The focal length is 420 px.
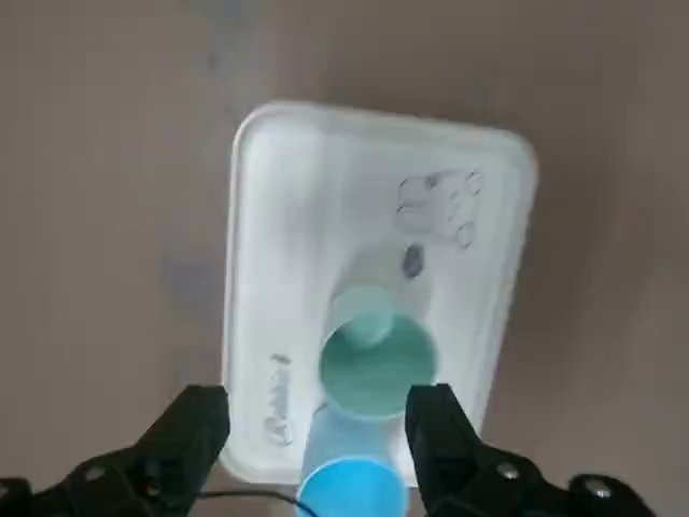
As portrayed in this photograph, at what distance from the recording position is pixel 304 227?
0.311 m

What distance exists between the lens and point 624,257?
341mm

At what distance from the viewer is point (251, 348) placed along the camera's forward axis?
0.332 metres

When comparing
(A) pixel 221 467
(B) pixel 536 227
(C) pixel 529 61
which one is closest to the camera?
(C) pixel 529 61

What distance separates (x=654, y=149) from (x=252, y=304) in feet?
1.095

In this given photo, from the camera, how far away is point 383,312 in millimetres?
334

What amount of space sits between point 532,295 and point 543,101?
0.151 meters

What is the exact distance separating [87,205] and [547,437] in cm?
43.0

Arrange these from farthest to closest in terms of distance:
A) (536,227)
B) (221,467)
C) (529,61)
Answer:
(221,467) > (536,227) > (529,61)

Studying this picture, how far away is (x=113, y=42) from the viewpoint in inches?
10.64

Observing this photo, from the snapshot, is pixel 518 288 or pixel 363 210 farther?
pixel 518 288

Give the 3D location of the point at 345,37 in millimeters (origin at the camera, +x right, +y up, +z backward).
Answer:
(-2, 154, -282)

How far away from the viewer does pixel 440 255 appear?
1.073ft

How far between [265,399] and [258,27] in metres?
0.279

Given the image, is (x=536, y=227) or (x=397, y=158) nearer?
(x=397, y=158)

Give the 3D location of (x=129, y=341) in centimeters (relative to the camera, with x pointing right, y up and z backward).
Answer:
(-17.0, -6.2, -32.3)

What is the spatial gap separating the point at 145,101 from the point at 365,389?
0.812 feet

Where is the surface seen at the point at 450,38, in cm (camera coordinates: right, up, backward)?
(7.1, 15.6, -28.8)

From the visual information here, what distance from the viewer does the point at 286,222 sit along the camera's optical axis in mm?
309

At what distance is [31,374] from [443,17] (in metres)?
0.406

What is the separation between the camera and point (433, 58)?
29.0 cm

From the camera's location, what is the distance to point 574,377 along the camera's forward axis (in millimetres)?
367
